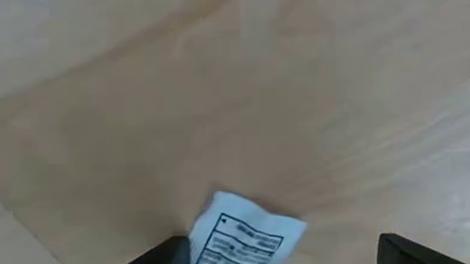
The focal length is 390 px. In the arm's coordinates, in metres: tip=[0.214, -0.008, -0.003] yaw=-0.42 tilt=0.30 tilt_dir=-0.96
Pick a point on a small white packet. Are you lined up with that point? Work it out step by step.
Small white packet: pixel (244, 238)
Going straight down, the gripper lands at: (273, 237)
Gap right in the picture ≈ -0.008 m
Gap up in the picture ≈ 0.002 m
Picture right, in the arm's axes = (cos(yaw), sin(yaw)) = (cos(-0.42), sin(-0.42)) = (0.913, -0.408)
Picture up, in the arm's axes = (-sin(yaw), cos(yaw)) = (0.408, 0.913)
Move = gap right × picture right + gap up × picture up = -0.008 × (0.913, -0.408) + 0.002 × (0.408, 0.913) = (-0.006, 0.005) m
Goal = tip + move = (0.214, -0.008) + (-0.006, 0.005) = (0.208, -0.003) m
Length of the move = √((-0.006)² + 0.005²) = 0.008 m
Lined up (within 0.02 m)? 0.008 < 0.02, so yes
